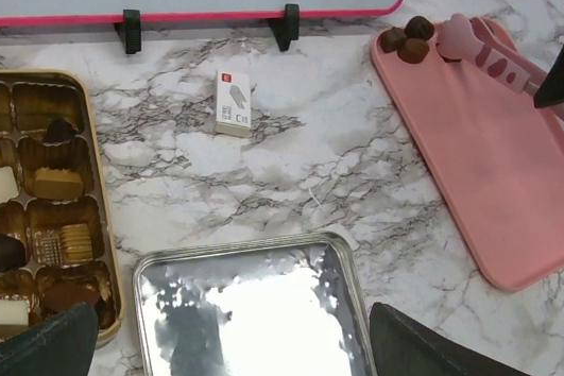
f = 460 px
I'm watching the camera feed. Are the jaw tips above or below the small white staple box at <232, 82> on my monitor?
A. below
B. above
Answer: A.
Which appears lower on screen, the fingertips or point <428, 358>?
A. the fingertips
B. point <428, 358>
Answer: B.
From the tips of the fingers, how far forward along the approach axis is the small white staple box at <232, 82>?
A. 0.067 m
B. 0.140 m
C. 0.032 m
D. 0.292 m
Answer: D.
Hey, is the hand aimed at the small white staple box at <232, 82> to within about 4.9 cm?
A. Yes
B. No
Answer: B.
